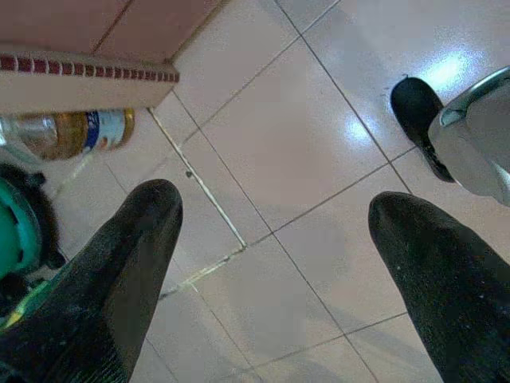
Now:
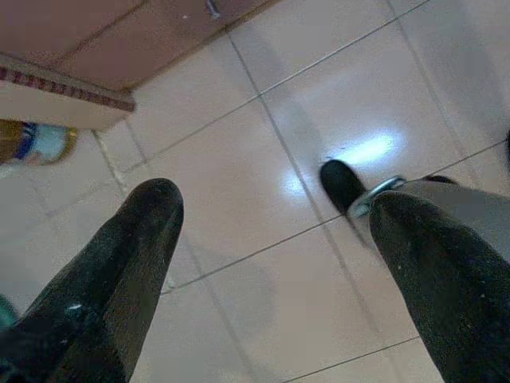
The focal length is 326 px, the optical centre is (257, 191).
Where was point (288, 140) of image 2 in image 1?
[340, 78]
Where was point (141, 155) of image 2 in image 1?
[194, 123]
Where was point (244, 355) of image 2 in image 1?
[324, 303]
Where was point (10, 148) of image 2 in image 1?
[80, 138]
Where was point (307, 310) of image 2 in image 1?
hidden
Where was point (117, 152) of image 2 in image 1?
[172, 124]
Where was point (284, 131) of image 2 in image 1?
[334, 69]
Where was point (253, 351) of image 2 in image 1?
[333, 299]
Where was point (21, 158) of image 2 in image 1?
[92, 146]
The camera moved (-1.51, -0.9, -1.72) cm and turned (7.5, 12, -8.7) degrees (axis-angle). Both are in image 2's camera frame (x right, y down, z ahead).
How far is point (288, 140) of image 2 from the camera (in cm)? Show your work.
Same point in image 1: (340, 78)
Lens distortion: small
Without the rotation = (340, 78) rotated by (-7.5, -12, 8.7) degrees = (280, 135)
Disparity in x = 280 - 288 = -8 px, too small to triangulate
Depth by eye ~ 65.1 cm
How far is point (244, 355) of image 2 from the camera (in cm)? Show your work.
Same point in image 1: (324, 303)
Lens distortion: small
Without the rotation = (324, 303) rotated by (-7.5, -12, 8.7) degrees = (235, 355)
Disparity in x = 235 - 244 = -9 px, too small to triangulate
Depth by eye ~ 69.5 cm
